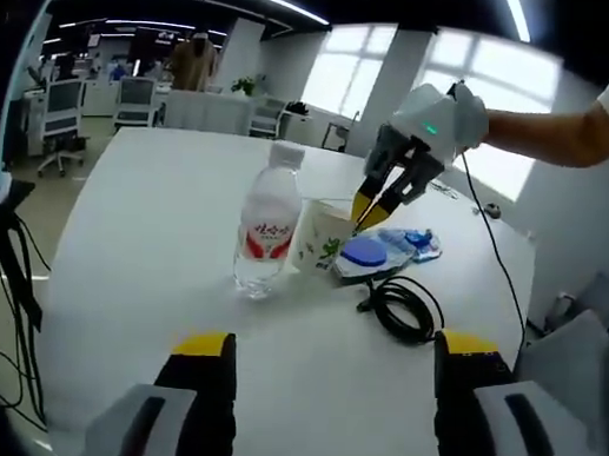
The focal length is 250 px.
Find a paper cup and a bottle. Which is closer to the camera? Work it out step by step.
Paper cup: at (324, 229), depth ≈ 28.0 cm
Bottle: at (272, 207), depth ≈ 22.2 cm
Compare the depths: 22.2 < 28.0
Closer: bottle
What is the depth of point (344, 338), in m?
0.268
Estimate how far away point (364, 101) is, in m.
3.369
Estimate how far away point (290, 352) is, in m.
0.226
